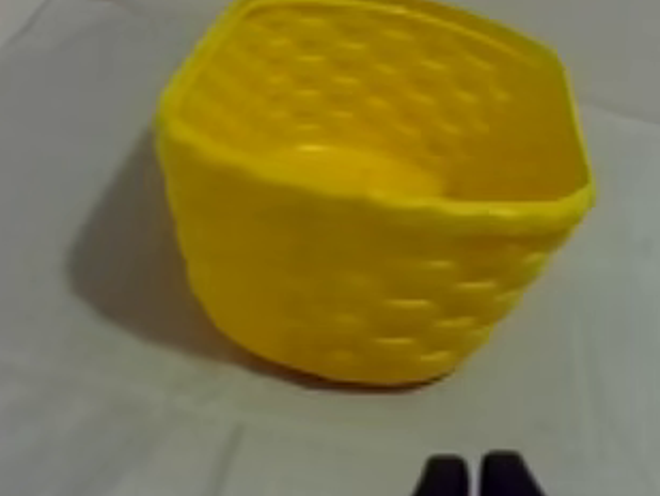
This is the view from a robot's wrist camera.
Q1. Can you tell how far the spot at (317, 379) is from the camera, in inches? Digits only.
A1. 15.2

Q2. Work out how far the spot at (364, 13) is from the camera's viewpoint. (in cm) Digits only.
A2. 49.2

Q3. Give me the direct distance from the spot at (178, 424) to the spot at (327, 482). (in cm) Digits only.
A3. 7.0

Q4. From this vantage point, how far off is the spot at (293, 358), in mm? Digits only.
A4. 373

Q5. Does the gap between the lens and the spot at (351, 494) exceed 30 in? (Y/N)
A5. N

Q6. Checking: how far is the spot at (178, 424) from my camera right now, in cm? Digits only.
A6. 35.4

